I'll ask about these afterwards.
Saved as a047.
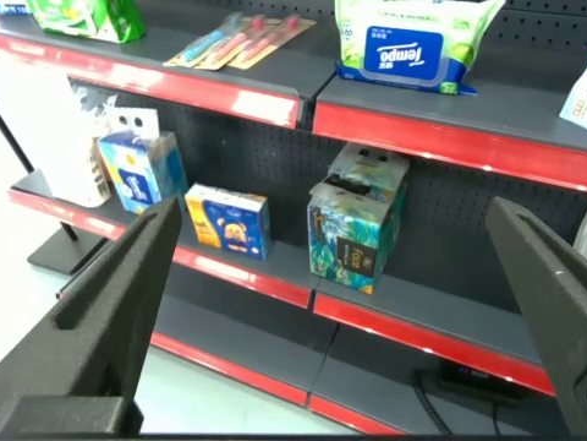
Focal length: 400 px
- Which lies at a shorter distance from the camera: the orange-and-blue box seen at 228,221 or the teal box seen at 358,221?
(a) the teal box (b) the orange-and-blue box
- (a)
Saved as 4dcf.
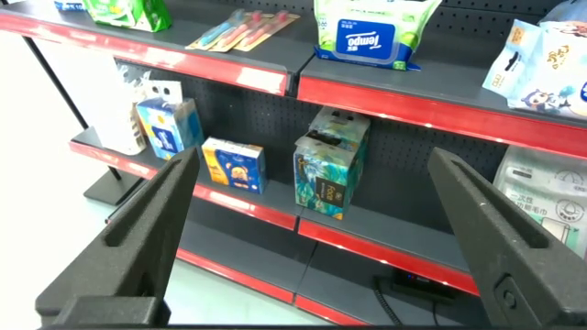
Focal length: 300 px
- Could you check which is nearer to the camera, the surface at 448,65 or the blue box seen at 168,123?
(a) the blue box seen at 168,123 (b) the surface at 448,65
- (b)
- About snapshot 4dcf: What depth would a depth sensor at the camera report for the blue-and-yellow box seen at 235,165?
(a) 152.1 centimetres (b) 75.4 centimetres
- (b)
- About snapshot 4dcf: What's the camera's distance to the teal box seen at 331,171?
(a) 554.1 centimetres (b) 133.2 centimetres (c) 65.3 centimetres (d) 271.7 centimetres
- (c)
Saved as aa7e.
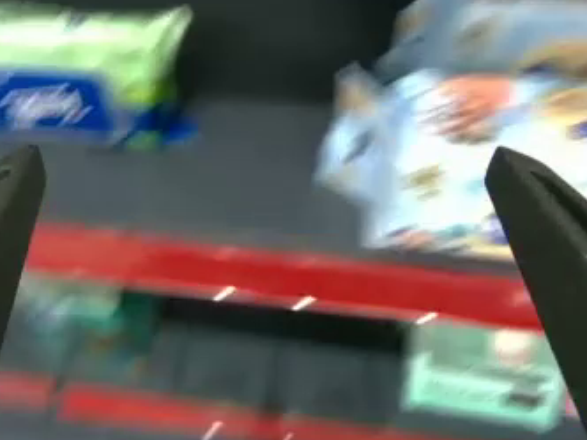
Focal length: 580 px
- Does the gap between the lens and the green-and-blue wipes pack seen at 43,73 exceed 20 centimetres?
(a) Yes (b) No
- (a)
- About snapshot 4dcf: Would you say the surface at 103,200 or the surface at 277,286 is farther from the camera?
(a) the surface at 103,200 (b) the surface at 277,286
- (a)
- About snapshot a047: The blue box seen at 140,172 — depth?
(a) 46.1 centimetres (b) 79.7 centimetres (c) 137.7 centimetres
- (b)
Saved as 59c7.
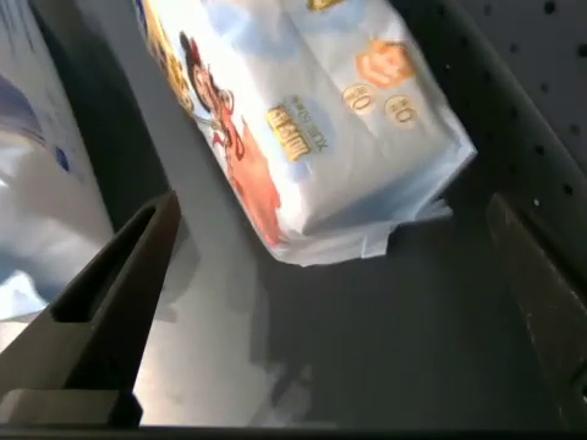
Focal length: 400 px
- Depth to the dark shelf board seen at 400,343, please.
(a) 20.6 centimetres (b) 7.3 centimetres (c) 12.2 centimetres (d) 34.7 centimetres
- (a)
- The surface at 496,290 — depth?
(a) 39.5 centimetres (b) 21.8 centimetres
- (b)
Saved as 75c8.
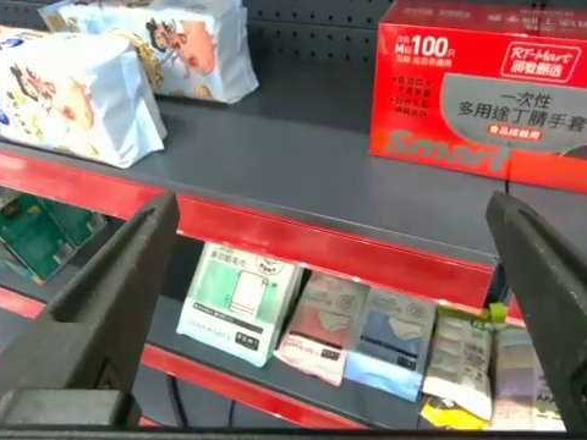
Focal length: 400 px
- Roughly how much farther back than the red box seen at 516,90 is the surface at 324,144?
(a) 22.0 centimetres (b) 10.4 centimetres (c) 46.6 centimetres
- (b)
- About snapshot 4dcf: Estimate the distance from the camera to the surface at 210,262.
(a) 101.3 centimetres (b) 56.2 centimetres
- (a)
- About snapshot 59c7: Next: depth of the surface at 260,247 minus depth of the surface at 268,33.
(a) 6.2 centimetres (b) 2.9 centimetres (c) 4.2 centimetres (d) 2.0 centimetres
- (a)
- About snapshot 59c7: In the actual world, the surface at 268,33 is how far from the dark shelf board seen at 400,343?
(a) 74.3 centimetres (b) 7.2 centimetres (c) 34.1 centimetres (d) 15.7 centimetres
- (d)
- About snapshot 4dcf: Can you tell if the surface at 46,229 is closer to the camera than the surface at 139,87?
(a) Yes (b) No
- (b)
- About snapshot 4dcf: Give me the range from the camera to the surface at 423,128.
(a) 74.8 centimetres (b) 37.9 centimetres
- (a)
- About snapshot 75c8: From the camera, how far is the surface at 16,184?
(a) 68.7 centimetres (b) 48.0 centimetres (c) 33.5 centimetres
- (b)
